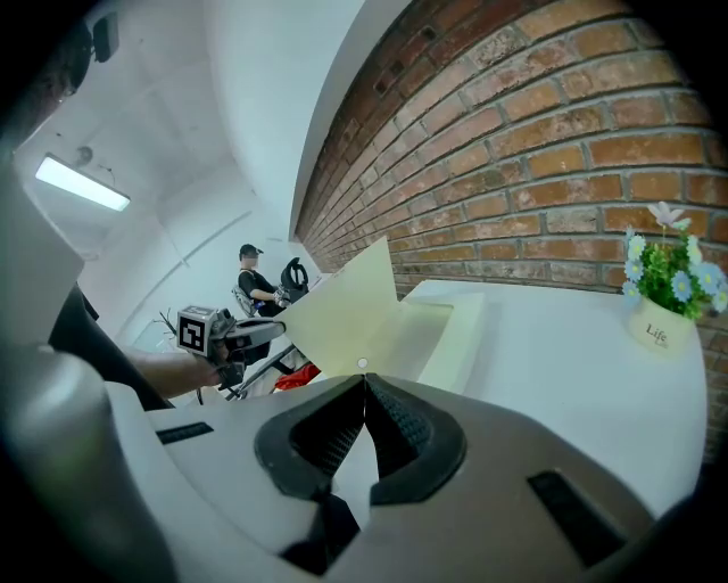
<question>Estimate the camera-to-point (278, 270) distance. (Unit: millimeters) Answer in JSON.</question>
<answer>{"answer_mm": 2394}</answer>
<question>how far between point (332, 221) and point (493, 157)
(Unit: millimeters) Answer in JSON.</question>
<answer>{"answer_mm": 993}</answer>
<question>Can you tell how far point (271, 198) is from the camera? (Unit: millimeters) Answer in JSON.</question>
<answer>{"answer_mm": 1483}</answer>
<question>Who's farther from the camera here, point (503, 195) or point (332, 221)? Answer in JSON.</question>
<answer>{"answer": "point (332, 221)"}</answer>
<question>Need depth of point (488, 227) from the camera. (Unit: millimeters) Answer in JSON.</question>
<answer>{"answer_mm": 370}</answer>
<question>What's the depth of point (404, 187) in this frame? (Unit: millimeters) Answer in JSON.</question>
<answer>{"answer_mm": 501}</answer>
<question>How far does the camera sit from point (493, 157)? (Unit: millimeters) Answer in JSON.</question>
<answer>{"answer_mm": 258}</answer>
